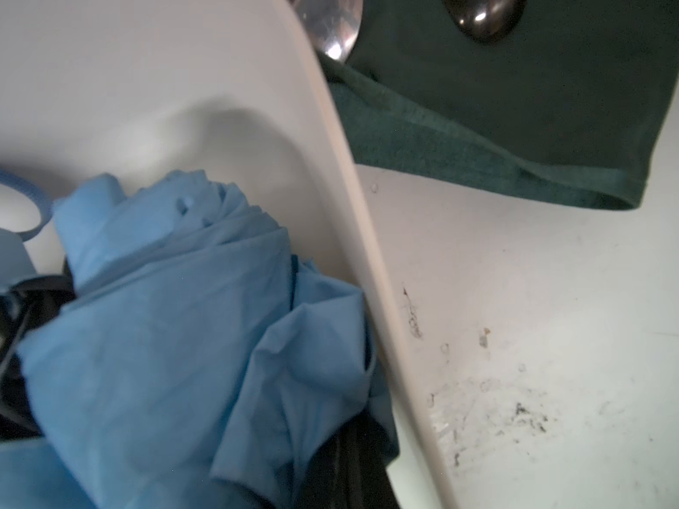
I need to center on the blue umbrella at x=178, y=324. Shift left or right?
left
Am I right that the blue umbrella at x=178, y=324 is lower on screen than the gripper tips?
no
